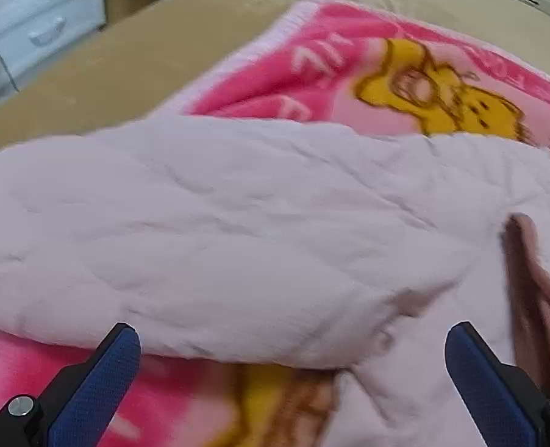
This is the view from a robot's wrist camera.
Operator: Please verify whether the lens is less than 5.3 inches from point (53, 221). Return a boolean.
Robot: false
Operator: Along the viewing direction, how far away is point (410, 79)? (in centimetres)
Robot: That's 40.3 centimetres.
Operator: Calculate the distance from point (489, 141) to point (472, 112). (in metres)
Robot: About 0.107 metres.
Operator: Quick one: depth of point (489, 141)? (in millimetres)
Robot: 292 millimetres.
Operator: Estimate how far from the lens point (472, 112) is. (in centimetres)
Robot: Somewhere near 37.7 centimetres.
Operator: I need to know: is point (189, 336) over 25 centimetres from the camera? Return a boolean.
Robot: false
